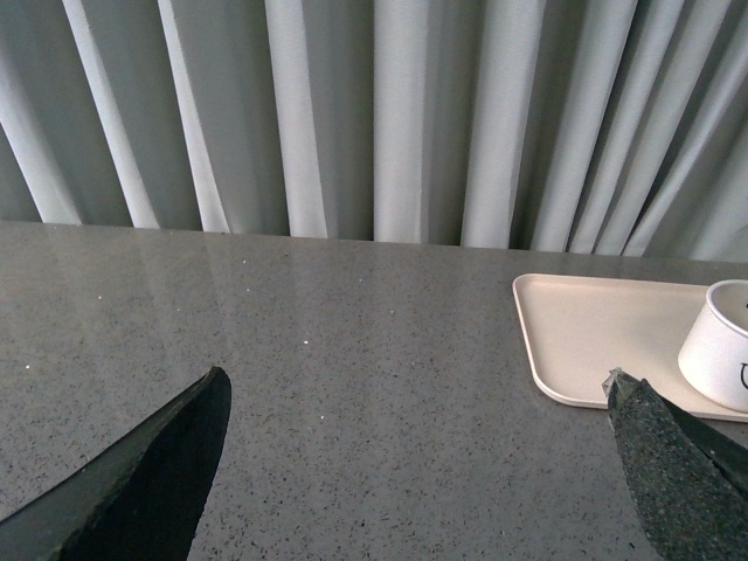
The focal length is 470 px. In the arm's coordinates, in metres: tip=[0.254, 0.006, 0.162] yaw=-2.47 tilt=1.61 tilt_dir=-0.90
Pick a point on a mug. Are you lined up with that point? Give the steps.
Mug: at (720, 357)
Spot straight below the gripper: below the image
Gap right in the image ≈ 0.288 m
Gap up in the image ≈ 0.237 m
Image right, in the arm's axes = (cos(yaw), sin(yaw)) = (cos(-2.47), sin(-2.47)) = (-0.783, -0.622)
Image up, in the arm's axes = (-sin(yaw), cos(yaw)) = (0.622, -0.783)
Move = gap right × image right + gap up × image up = 0.288 × (-0.783, -0.622) + 0.237 × (0.622, -0.783) = (-0.078, -0.365) m
Target = tip + move = (0.254, 0.006) + (-0.078, -0.365) = (0.176, -0.359) m
Length of the move = √((-0.078)² + (-0.365)²) = 0.373 m
Lined up (within 0.02 m)? 0.373 ≥ 0.02, so no
